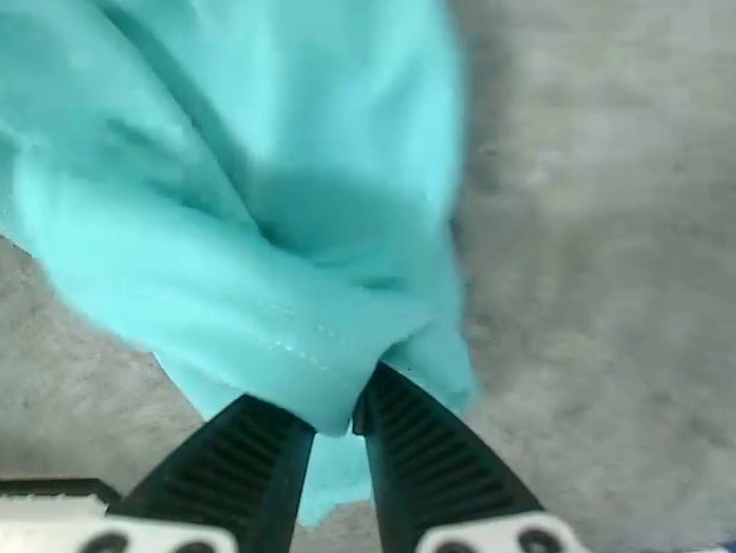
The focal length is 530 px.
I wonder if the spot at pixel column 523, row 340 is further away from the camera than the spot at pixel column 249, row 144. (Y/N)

Y.

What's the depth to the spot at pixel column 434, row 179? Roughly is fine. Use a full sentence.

In camera coordinates, the spot at pixel column 434, row 179 has a depth of 15 cm.

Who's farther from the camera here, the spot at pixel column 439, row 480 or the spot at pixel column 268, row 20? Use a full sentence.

Seen from the camera, of the spot at pixel column 439, row 480 and the spot at pixel column 268, row 20 the further one is the spot at pixel column 268, row 20.

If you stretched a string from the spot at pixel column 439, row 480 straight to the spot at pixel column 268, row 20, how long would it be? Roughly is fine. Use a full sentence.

From the spot at pixel column 439, row 480 to the spot at pixel column 268, row 20 it is 12 cm.

